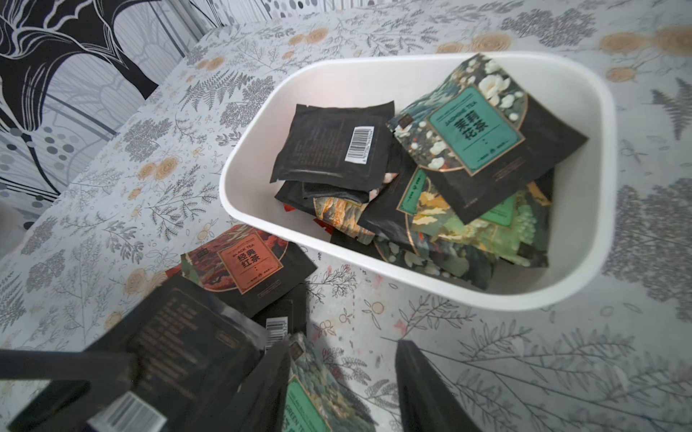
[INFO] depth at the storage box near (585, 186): 4.9 in.
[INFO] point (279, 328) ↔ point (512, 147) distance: 7.7 in.
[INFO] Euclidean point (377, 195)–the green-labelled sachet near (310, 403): 5.2 in.
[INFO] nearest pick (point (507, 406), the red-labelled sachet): Point (507, 406).
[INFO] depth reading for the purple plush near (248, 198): Not found.
